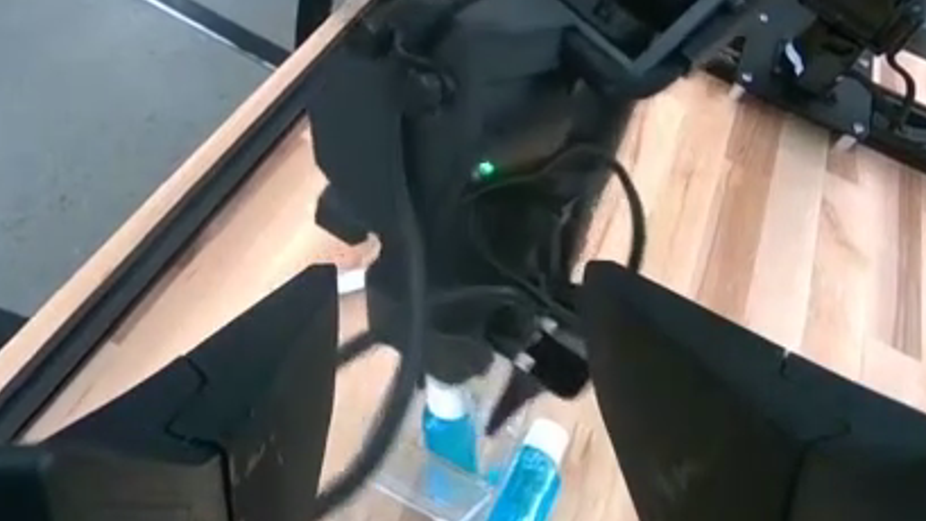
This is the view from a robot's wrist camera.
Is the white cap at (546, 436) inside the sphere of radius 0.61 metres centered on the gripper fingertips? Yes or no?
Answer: yes
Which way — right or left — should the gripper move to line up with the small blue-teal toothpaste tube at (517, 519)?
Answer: right
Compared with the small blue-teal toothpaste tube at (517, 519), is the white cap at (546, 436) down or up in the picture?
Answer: up
